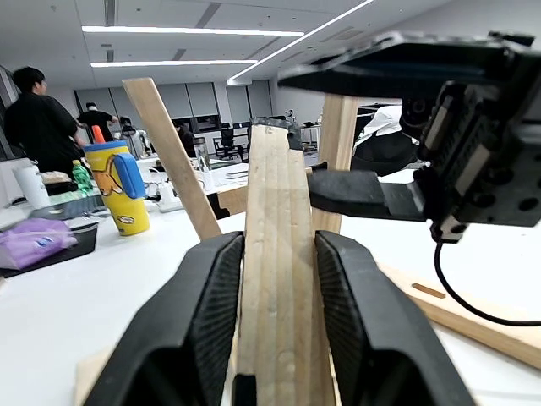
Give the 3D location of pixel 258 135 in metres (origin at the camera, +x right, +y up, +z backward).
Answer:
(-0.010, 0.046, -0.138)

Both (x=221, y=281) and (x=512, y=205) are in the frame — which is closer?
(x=221, y=281)

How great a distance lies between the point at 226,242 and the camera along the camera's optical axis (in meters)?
0.088

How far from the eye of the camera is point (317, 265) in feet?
0.316

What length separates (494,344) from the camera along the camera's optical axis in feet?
0.673

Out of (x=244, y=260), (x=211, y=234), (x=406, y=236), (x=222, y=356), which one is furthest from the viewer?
(x=406, y=236)

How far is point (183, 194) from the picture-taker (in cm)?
19.9

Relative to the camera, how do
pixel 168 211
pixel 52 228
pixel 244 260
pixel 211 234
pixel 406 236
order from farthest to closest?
pixel 168 211 → pixel 52 228 → pixel 406 236 → pixel 211 234 → pixel 244 260

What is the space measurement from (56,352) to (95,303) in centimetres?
8.6

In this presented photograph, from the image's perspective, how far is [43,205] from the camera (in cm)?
106.9

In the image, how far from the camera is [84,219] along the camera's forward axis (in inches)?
31.12

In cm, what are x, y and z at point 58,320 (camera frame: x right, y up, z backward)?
(-27.5, -12.6, -32.3)

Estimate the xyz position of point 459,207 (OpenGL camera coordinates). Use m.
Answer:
(0.086, 0.007, -0.121)

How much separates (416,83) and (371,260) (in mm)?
85

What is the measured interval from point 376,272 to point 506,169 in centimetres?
7.9

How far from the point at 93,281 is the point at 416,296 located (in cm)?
46.1

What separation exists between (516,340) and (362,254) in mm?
210

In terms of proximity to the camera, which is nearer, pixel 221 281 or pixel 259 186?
pixel 221 281

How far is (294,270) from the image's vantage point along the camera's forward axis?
0.094 metres

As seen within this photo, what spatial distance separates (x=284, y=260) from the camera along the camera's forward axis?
9.6 cm

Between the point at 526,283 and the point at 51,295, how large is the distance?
0.620m

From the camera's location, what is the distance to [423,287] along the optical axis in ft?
0.880

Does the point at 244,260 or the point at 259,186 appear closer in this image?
the point at 244,260
